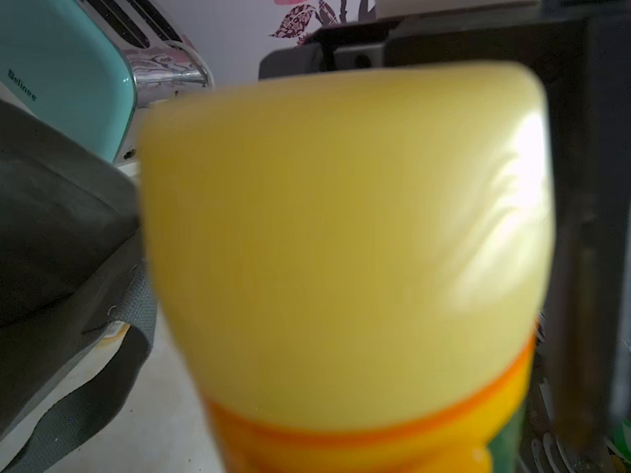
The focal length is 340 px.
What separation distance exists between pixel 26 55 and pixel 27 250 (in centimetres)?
31.1

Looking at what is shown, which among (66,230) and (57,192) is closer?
(57,192)

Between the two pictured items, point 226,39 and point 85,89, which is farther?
point 226,39

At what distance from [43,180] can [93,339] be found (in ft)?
0.397

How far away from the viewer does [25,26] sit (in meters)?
0.477

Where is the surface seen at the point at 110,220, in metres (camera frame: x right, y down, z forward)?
(-0.145, -0.012, 0.278)

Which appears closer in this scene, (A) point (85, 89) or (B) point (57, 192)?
(B) point (57, 192)

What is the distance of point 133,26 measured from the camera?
50.2 centimetres

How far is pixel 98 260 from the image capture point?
1.021ft

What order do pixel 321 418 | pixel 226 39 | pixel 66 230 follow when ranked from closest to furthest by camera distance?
pixel 321 418 → pixel 66 230 → pixel 226 39

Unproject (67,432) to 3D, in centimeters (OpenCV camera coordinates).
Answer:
(-18.4, 13.9, 30.4)

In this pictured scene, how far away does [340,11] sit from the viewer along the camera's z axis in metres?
0.598

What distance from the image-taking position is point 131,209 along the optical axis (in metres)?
0.268

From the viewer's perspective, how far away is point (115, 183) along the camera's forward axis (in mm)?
256

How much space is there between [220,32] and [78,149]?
0.551 m

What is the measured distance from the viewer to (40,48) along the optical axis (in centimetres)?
48.1

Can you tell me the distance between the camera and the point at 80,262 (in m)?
0.319

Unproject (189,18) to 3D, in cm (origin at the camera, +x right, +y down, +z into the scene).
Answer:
(-23.4, -39.6, 69.5)

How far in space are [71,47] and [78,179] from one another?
11.93 inches

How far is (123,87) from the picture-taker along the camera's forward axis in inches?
18.37

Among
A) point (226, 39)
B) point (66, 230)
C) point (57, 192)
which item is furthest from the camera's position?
point (226, 39)

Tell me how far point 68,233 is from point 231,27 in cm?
53.4
